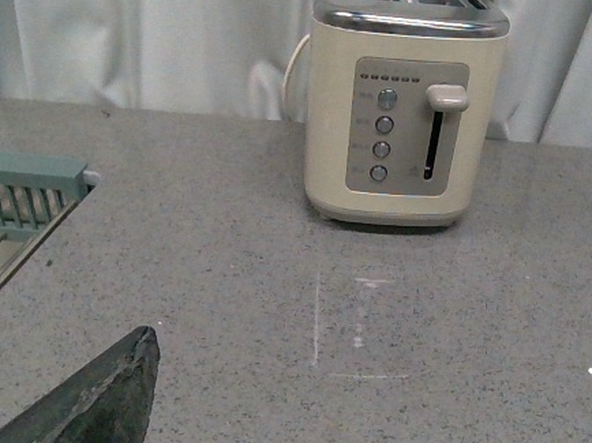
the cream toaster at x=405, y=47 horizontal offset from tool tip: Right 0.05 m
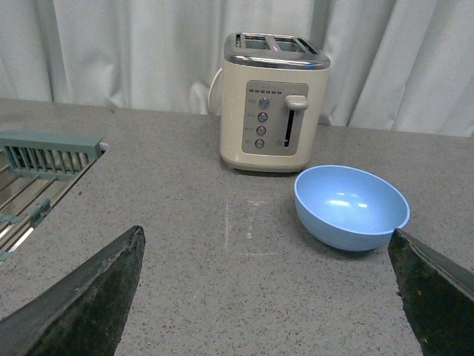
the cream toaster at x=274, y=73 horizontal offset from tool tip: Right 0.04 m
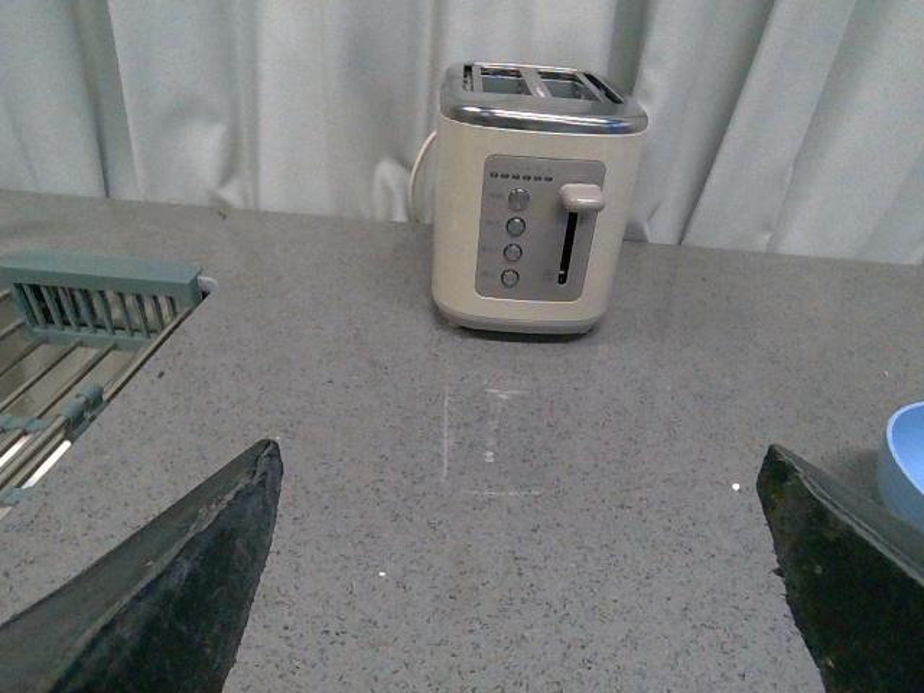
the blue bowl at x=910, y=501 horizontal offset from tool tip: Right 0.23 m
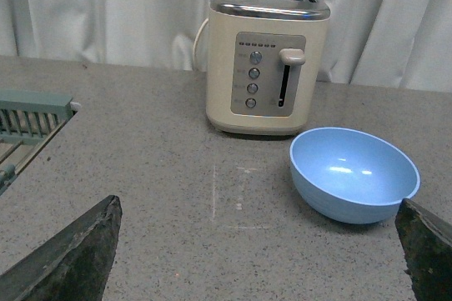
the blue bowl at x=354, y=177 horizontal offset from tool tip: Right 0.15 m
